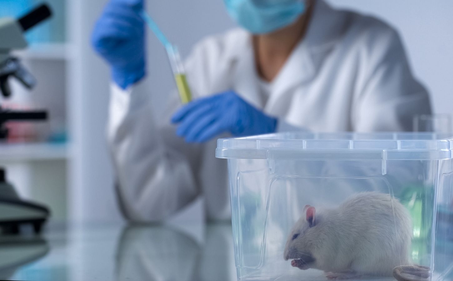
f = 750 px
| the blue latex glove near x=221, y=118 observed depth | 4 ft |
